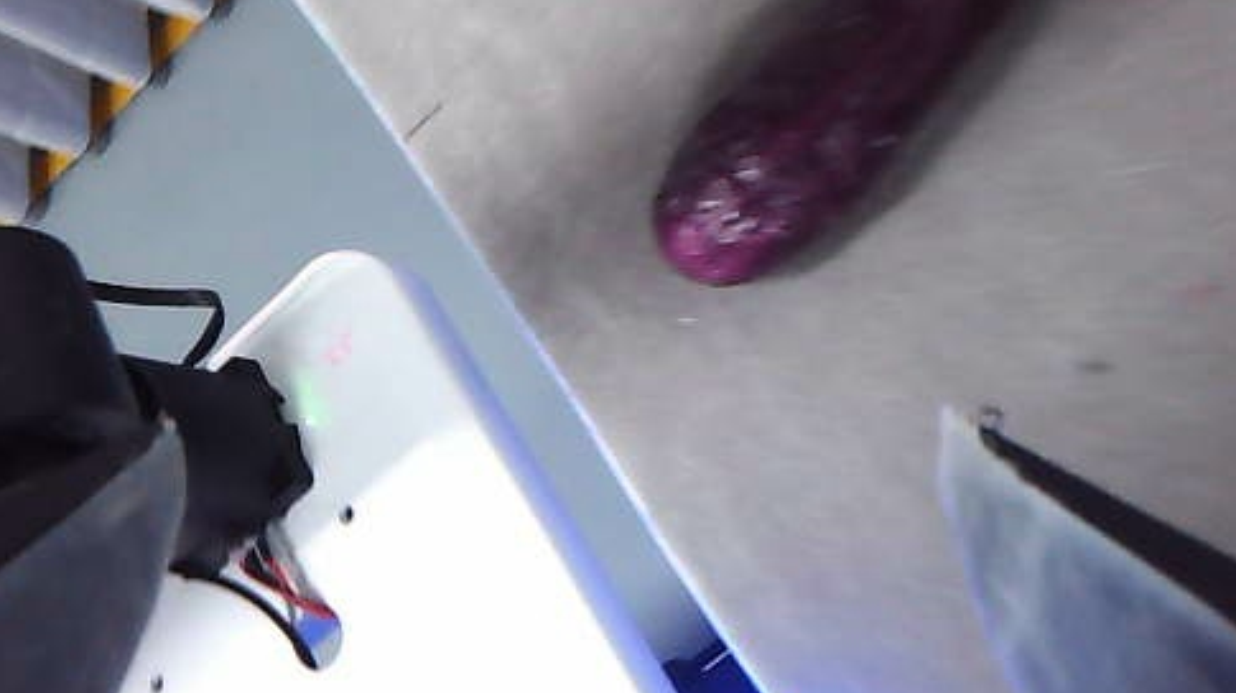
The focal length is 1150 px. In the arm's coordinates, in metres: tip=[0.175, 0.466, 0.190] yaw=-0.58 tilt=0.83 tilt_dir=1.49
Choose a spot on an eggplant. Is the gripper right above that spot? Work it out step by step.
Eggplant: at (862, 42)
Spot straight below the gripper: (901, 547)
Offset right in the picture ≈ 0.007 m (as if seen from straight overhead; perspective puts the point's pixel left of the landing spot)
Offset up in the picture ≈ 0.121 m
Picture right, in the arm's axes = (cos(yaw), sin(yaw)) = (cos(-0.58), sin(-0.58)) = (0.836, -0.548)
Picture up, in the arm's axes = (-sin(yaw), cos(yaw)) = (0.548, 0.836)
Move = offset right * picture right + offset up * picture up = 0.007 * (0.836, -0.548) + 0.121 * (0.548, 0.836) = (0.072, 0.097) m
Goal = tip + move = (0.175, 0.466) + (0.072, 0.097) = (0.247, 0.563) m
Distance to move = sqrt(0.072^2 + 0.097^2) = 0.121 m
Lined up (within 0.02 m)? 0.121 >= 0.02, so no
